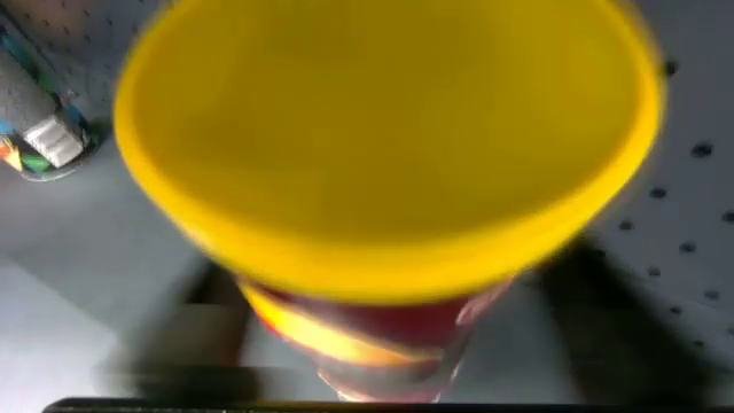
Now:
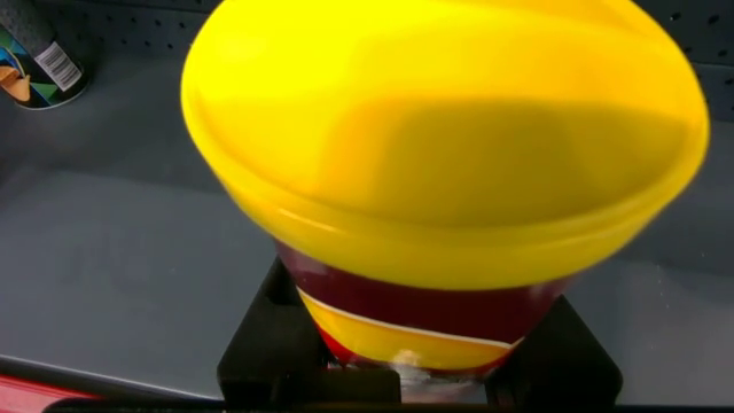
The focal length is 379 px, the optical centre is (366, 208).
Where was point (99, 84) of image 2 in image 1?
[101, 158]
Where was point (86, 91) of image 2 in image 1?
[87, 164]
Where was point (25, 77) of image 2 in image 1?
[15, 153]
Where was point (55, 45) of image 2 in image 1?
[53, 122]
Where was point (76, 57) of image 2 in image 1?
[83, 129]
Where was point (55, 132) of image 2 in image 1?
[33, 212]
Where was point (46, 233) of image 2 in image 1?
out of view
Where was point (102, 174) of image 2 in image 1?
[42, 286]
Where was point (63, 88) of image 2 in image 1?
[58, 164]
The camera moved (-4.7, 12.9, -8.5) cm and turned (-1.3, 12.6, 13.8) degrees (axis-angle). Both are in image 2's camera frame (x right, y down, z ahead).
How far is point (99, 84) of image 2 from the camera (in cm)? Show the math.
Match in image 1: (101, 158)
Lens distortion: small
Corrected for the turn = (101, 158) rotated by (1.3, -12.6, -13.8) degrees = (-55, 228)
Shift in x = -55 − 99 = -154 px
Pixels from centre = -55 − 366 = -421 px
Depth = (focal length × move right − pixels from centre × move ahead) ÷ shift = (379 × (-4.7) − (-421) × (-8.5)) ÷ (-154) = (-1781.3 − 3578.5) ÷ (-154) = -5359.8 ÷ (-154) = 34.8 cm
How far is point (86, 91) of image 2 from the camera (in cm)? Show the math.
Match in image 1: (87, 164)
Lens distortion: small
Corrected for the turn = (87, 164) rotated by (1.3, -12.6, -13.8) degrees = (-74, 239)
Shift in x = -74 − 86 = -160 px
Pixels from centre = -74 − 366 = -440 px
Depth = (focal length × move right − pixels from centre × move ahead) ÷ shift = (379 × (-4.7) − (-440) × (-8.5)) ÷ (-160) = (-1781.3 − 3740) ÷ (-160) = -5521.3 ÷ (-160) = 34.5 cm
